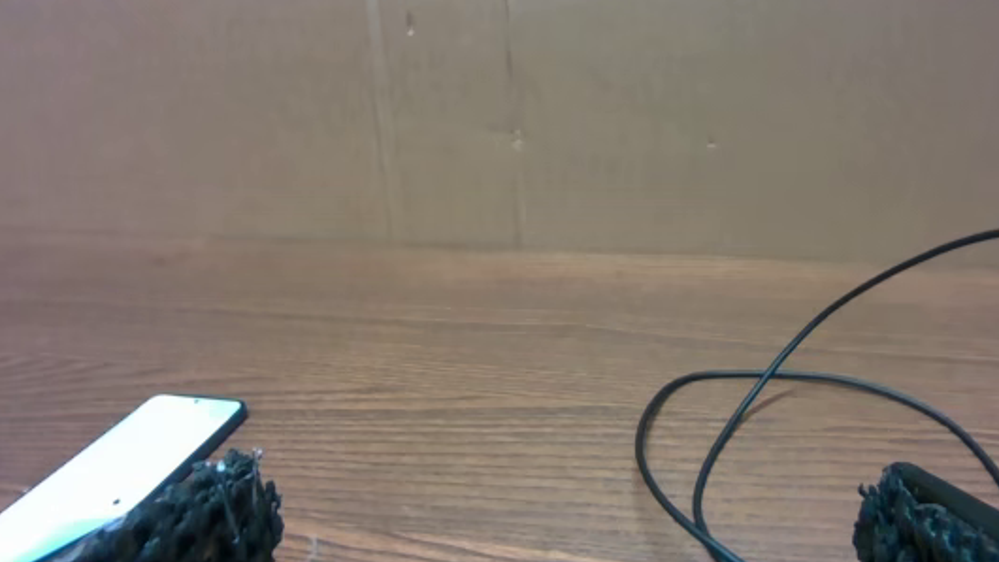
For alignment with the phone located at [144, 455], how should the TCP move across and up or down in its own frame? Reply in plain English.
You'd move 26.3 cm left and 18.3 cm down.

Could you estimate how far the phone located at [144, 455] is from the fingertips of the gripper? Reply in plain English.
My estimate: 38.3 cm.

